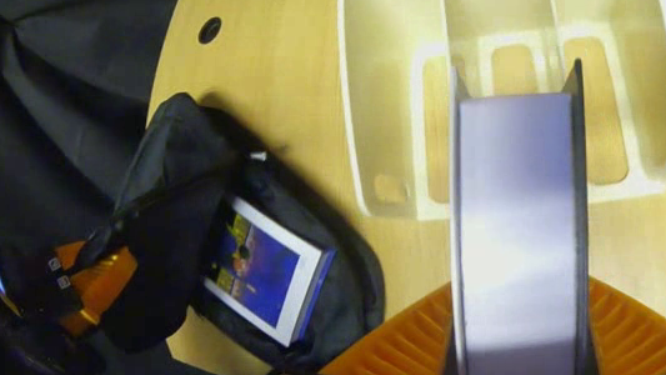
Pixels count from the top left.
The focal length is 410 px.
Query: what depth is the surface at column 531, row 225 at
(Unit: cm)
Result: 9.8
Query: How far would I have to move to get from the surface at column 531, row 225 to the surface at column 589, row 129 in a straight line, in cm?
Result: 33.1
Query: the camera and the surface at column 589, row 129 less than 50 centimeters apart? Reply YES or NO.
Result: YES
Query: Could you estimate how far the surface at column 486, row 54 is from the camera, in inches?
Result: 15.6
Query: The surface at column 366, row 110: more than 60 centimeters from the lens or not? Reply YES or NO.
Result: NO
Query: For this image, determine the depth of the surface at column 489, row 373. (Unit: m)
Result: 0.102
